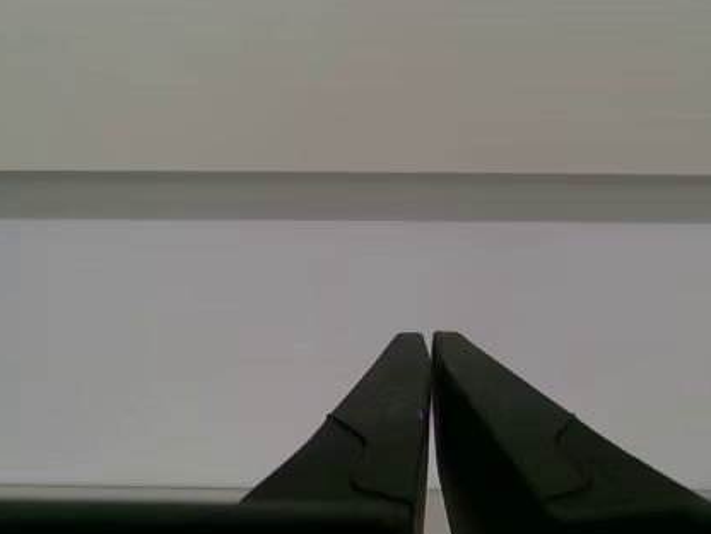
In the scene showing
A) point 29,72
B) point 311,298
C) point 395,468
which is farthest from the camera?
point 311,298

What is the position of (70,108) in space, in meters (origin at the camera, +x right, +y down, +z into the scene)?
(-0.200, -0.111, 0.468)

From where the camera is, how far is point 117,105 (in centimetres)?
46.7

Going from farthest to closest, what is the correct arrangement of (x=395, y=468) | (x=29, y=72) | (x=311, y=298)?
1. (x=311, y=298)
2. (x=29, y=72)
3. (x=395, y=468)

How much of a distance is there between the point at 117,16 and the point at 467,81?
0.242 metres

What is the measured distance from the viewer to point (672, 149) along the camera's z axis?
477 millimetres

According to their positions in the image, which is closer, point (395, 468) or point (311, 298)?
point (395, 468)

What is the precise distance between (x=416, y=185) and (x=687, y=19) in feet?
0.719

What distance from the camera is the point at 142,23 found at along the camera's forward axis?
0.448m

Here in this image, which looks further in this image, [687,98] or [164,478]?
[164,478]

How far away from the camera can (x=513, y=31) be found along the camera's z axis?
1.468 feet

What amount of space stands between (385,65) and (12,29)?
253mm

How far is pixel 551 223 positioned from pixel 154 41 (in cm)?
32.2

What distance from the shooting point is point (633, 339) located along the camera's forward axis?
22.00 inches

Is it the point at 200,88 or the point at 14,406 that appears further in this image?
the point at 14,406

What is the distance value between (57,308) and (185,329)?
105 millimetres

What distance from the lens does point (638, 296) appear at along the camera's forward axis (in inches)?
21.47

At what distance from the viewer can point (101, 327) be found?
1.819 feet

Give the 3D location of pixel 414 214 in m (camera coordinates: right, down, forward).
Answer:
(0.046, -0.041, 0.525)

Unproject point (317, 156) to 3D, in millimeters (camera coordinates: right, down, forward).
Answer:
(-28, -79, 480)

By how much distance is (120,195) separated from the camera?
1.701 feet

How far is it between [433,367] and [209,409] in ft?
1.700

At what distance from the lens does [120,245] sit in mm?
532
